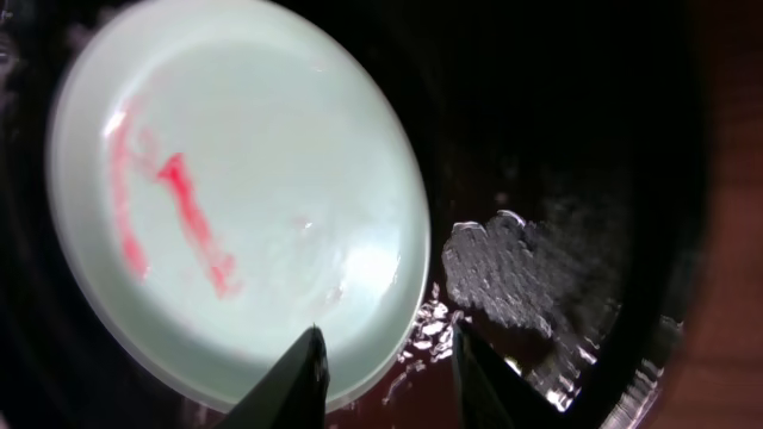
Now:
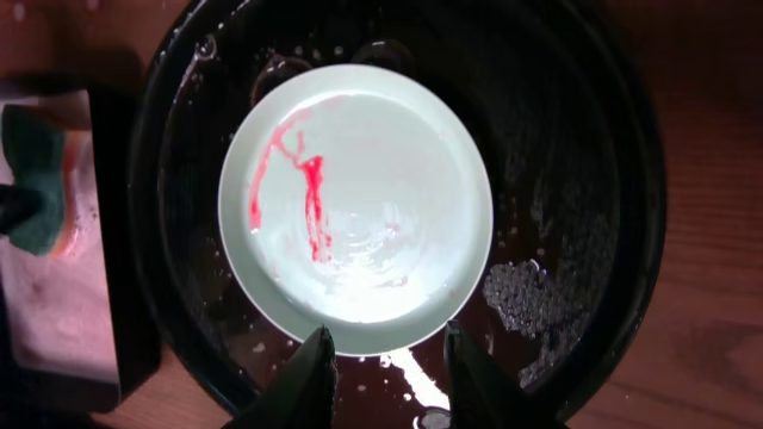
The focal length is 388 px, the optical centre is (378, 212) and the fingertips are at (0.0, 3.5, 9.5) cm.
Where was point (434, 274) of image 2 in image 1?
[376, 269]
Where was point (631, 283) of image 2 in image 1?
[669, 207]
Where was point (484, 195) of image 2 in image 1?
[400, 134]
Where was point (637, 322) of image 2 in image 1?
[691, 264]
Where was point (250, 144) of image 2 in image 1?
[90, 168]
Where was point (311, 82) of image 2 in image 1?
[121, 50]
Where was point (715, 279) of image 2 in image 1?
out of view
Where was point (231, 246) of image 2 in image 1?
[118, 308]
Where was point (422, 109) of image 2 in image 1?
[277, 33]
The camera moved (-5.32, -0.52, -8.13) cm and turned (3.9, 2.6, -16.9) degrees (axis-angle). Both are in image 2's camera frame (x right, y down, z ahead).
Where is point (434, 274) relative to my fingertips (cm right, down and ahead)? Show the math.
In image 1: (376, 269)
Lens distortion: small
With the camera's turn undone = (376, 269) rotated by (-3.9, -2.6, 16.9) degrees = (338, 290)
Shift in x = 338 - 434 = -96 px
Pixels from centre = 338 - 378 = -40 px
Depth = (focal length * move right - pixels from centre * move ahead) / shift = (388 * (-5.32) - (-40) * (-8.13)) / (-96) = (-2064.16 - 325.2) / (-96) = -2389.36 / (-96) = 24.9 cm
Right of the camera = (x - centre x) * depth / focal length = (434 - 378) * 24.9 / 388 = 3.6 cm
Down from the camera = (y - centre y) * depth / focal length = (274 - 212) * 24.9 / 388 = 4.0 cm
From the fingertips = (right, down, depth) - fingertips = (3.6, 4.0, 24.9) - (0.0, 3.5, 9.5) = (3.6, 0.5, 15.4) cm
Would closing now pinch that exact spot? no
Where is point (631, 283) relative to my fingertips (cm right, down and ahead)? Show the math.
In image 1: (669, 207)
Lens distortion: small
With the camera's turn undone = (669, 207) rotated by (-3.9, -2.6, 16.9) degrees = (630, 313)
Shift in y = 313 - 283 = 30 px
Pixels from centre = 313 - 212 = 101 px
Depth = (focal length * move down - pixels from centre * move ahead) / shift = (388 * (-0.52) - 101 * (-8.13)) / 30 = (-201.76 - (-821.13)) / 30 = 619.37 / 30 = 20.6 cm
Right of the camera ~ 13.6 cm
Down from the camera ~ 3.8 cm
From the fingertips = (right, down, depth) - fingertips = (13.6, 3.8, 20.6) - (0.0, 3.5, 9.5) = (13.6, 0.3, 11.1) cm
Would closing now pinch that exact spot? no
